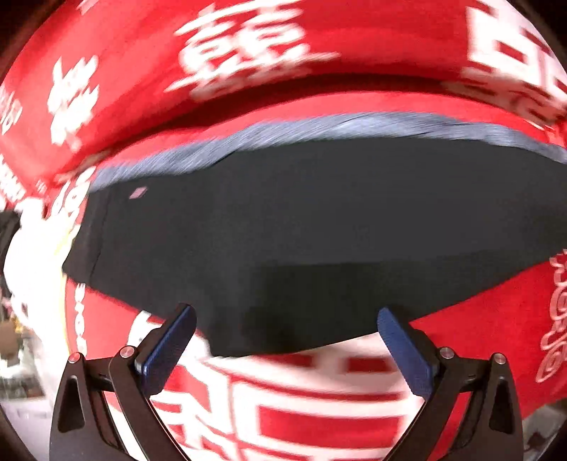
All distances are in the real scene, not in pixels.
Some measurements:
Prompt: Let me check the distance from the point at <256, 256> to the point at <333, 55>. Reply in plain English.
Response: Going straight from the point at <256, 256> to the point at <333, 55> covers 8.7 in.

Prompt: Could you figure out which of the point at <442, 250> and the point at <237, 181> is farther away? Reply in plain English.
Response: Of the point at <442, 250> and the point at <237, 181>, the one sitting further away is the point at <237, 181>.

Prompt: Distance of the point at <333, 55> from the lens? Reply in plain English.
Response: From where the picture was taken, the point at <333, 55> is about 6.5 in away.

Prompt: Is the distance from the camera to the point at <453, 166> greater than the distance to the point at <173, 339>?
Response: Yes.

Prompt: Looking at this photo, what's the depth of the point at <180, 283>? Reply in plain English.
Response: As far as I can tell, the point at <180, 283> is 7.3 in from the camera.

